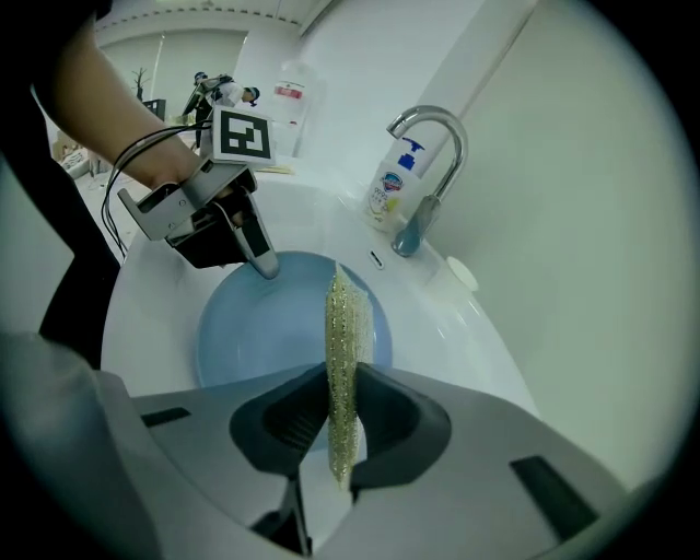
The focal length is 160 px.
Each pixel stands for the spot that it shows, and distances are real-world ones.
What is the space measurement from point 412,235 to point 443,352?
0.195 metres

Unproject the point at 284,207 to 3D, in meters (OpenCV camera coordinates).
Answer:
(-0.177, -0.209, 0.434)

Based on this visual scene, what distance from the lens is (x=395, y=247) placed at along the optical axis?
34.5 cm

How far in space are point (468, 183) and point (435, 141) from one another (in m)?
0.208

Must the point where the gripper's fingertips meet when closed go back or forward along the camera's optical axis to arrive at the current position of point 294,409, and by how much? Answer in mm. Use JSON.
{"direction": "back", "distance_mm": 41}

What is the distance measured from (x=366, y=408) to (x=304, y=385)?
4.3 centimetres

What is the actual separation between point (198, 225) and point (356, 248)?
297mm

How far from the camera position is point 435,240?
1.523 ft

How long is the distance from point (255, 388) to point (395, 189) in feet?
1.175

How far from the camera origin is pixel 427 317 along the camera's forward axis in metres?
0.256

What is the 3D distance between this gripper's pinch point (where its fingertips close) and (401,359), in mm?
228

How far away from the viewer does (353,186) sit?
48.1cm

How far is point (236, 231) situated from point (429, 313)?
292 mm

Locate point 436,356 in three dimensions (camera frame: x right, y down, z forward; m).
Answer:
(0.148, 0.125, 0.238)

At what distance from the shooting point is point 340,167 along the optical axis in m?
0.589

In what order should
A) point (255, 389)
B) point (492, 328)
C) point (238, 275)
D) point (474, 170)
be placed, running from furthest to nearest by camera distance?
point (474, 170), point (492, 328), point (238, 275), point (255, 389)

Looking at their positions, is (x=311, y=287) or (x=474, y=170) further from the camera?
(x=474, y=170)

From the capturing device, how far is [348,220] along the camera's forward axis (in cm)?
39.2

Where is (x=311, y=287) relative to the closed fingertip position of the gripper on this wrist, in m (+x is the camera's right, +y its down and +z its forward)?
(-0.041, -0.043, 0.114)

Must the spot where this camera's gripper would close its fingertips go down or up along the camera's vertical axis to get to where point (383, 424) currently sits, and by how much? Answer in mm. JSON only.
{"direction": "down", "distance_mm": 25}

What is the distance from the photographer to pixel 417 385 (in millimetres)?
69

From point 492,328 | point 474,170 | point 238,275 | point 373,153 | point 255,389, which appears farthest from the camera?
point 373,153

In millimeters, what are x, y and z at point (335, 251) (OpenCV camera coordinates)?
(-30, -76, 426)

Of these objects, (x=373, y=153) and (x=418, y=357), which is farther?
(x=373, y=153)

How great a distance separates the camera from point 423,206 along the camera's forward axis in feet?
0.698

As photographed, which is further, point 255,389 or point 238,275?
point 238,275

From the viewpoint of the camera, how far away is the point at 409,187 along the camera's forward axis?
288mm
